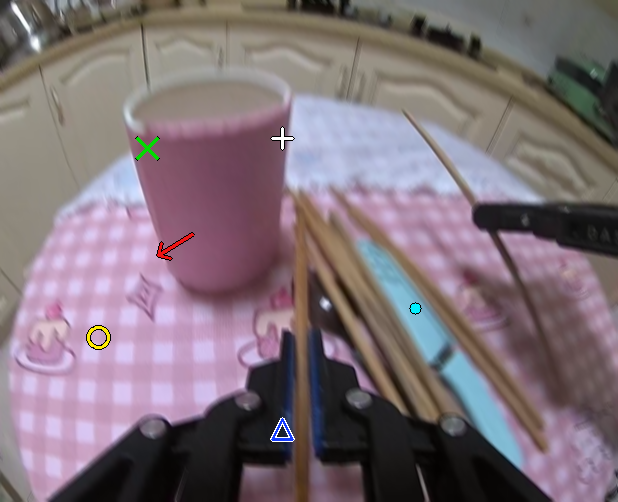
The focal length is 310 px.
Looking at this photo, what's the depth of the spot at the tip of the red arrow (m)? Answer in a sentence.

The z-distance from the camera to the spot at the tip of the red arrow is 0.191 m.

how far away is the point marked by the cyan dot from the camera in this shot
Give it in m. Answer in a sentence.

The distance between the lens and the point marked by the cyan dot is 0.185 m.

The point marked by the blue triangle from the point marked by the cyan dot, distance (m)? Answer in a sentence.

Measured in 3D, the distance from the point marked by the blue triangle to the point marked by the cyan dot is 0.138 m.

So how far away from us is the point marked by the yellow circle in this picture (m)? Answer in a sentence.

The depth at the point marked by the yellow circle is 0.145 m.

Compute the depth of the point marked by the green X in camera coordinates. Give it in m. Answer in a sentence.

The distance between the lens and the point marked by the green X is 0.111 m.

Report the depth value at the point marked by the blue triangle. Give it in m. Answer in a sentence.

In camera coordinates, the point marked by the blue triangle has a depth of 0.070 m.

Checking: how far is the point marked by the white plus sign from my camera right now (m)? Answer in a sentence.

From the lens, the point marked by the white plus sign is about 0.125 m away.

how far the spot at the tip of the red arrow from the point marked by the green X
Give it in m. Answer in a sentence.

distance from the spot at the tip of the red arrow to the point marked by the green X is roughly 0.099 m

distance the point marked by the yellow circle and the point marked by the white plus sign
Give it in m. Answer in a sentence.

The real-world distance between the point marked by the yellow circle and the point marked by the white plus sign is approximately 0.153 m.

